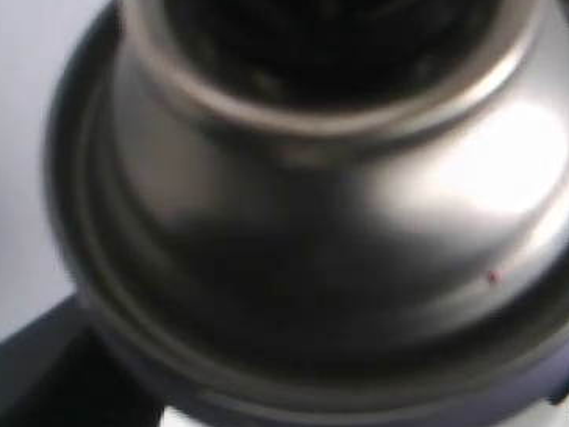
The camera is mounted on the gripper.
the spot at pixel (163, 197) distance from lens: 80 millimeters
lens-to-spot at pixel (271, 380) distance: 79 millimeters
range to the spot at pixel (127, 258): 85 millimeters
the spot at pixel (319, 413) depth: 77 millimeters
